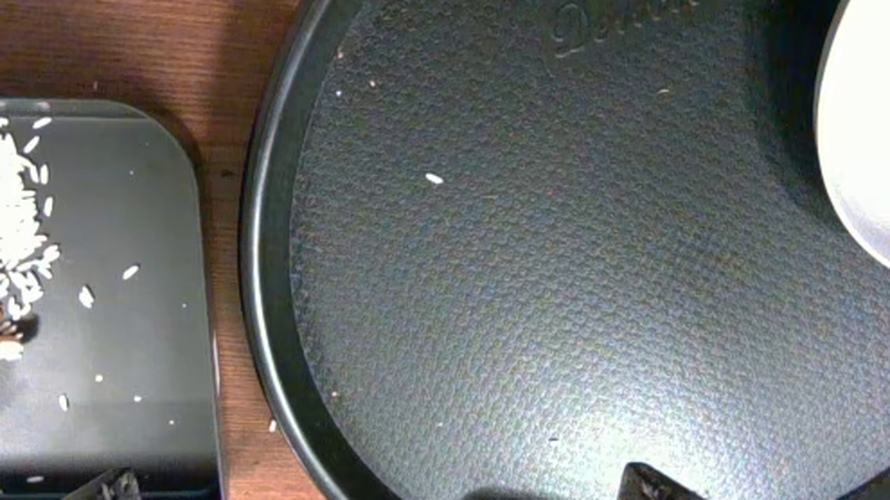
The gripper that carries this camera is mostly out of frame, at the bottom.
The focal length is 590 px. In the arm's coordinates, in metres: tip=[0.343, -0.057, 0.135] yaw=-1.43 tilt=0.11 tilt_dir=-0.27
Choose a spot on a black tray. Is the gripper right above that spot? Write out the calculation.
Black tray: at (581, 310)
Going straight down, the gripper lands at: (367, 249)
Gap right in the picture ~ 0.090 m
Gap up in the picture ~ -0.028 m
Picture right, in the arm's axes = (cos(yaw), sin(yaw)) = (cos(-1.43), sin(-1.43)) = (0.140, -0.990)
Picture up, in the arm's axes = (-sin(yaw), cos(yaw)) = (0.990, 0.140)
Move = gap right * picture right + gap up * picture up = 0.090 * (0.140, -0.990) + (-0.028) * (0.990, 0.140) = (-0.015, -0.093) m
Goal = tip + move = (0.343, -0.057) + (-0.015, -0.093) = (0.328, -0.150) m
Length of the move = sqrt((-0.015)**2 + (-0.093)**2) = 0.094 m
Lined up (within 0.02 m)? 0.094 >= 0.02, so no
